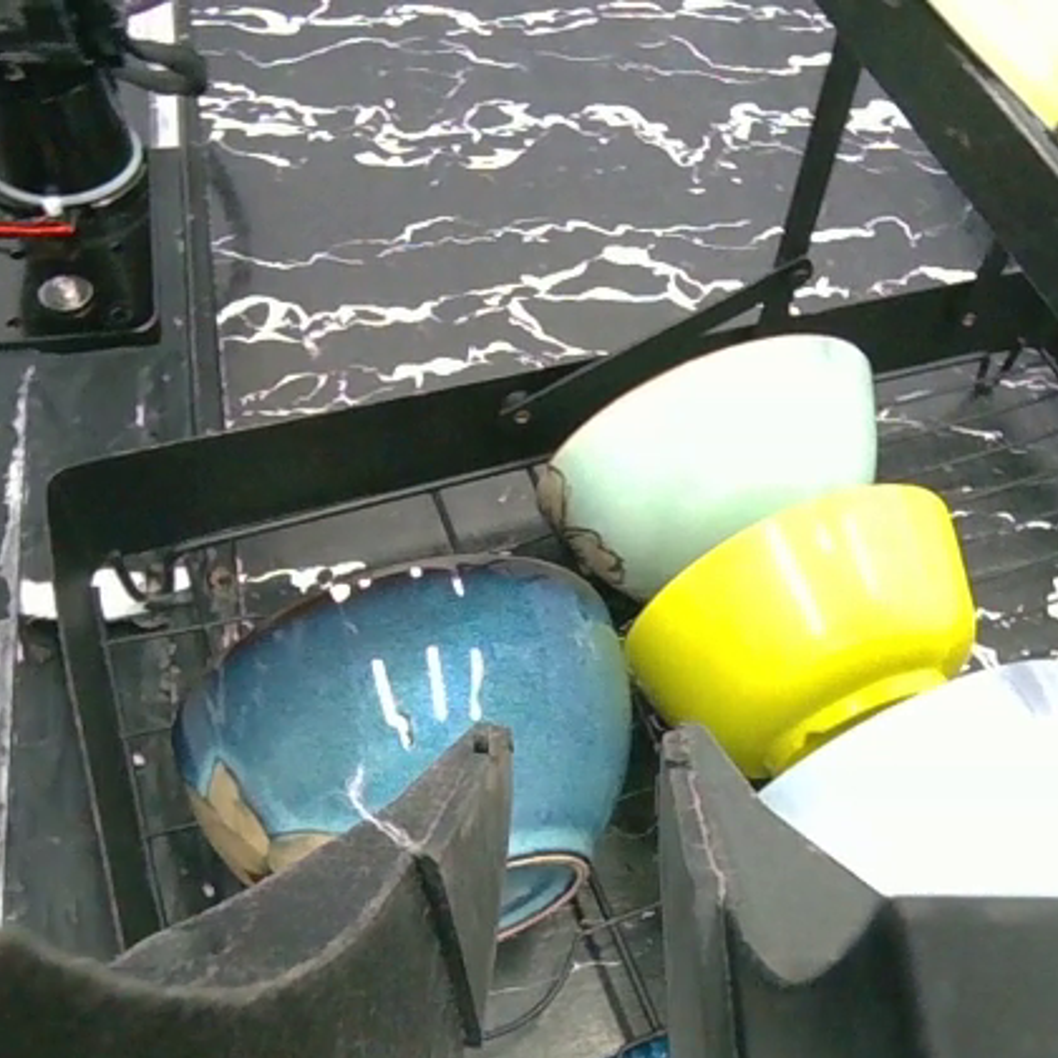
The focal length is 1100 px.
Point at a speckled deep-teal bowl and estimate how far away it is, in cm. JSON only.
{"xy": [444, 643], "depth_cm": 25.2}
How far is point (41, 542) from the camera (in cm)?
39.6
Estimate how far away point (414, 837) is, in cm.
9.9
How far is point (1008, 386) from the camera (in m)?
0.502
